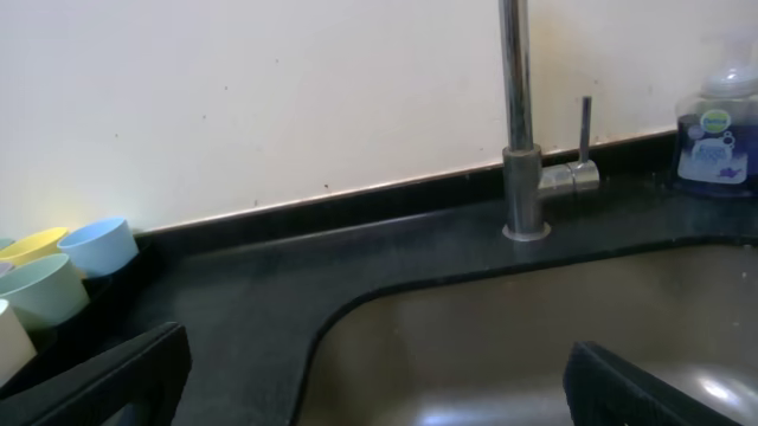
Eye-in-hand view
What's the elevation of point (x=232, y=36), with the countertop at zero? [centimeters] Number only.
25.0

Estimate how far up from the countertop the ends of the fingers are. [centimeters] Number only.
16.5

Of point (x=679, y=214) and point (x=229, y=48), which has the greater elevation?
point (x=229, y=48)

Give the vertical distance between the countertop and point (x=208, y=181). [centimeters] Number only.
9.6

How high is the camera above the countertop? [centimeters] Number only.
23.9

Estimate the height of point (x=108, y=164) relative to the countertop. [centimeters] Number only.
14.6

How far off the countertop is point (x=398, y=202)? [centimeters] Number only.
2.4

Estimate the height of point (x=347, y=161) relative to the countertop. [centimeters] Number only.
8.4

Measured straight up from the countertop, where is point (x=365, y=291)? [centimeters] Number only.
0.0

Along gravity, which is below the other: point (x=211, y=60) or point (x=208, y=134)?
point (x=208, y=134)

